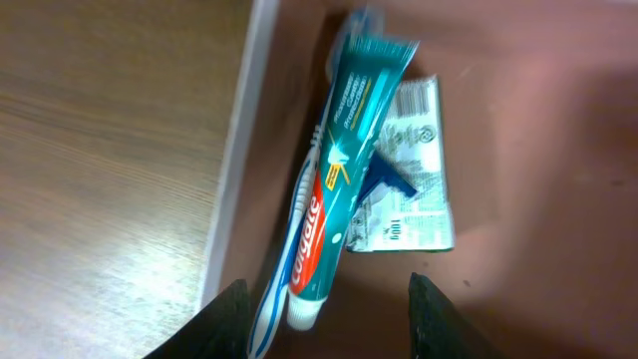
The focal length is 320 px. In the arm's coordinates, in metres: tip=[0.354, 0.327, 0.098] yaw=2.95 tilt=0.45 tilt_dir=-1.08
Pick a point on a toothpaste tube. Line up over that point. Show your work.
Toothpaste tube: pixel (375, 56)
Going straight down, the gripper lands at: (360, 232)
Offset right in the image ≈ 0.010 m
Offset up in the image ≈ 0.079 m
Image right, in the arm's axes = (cos(yaw), sin(yaw)) = (cos(2.95), sin(2.95)) = (-0.982, 0.190)
Image up, in the arm's axes = (-sin(yaw), cos(yaw)) = (-0.190, -0.982)
Move = offset right × image right + offset up × image up = 0.010 × (-0.982, 0.190) + 0.079 × (-0.190, -0.982) = (-0.025, -0.076) m
Goal = tip + move = (0.354, 0.327) + (-0.025, -0.076) = (0.329, 0.251) m
Distance to move = √((-0.025)² + (-0.076)²) = 0.080 m
Already lined up (within 0.02 m)? 0.080 ≥ 0.02, so no
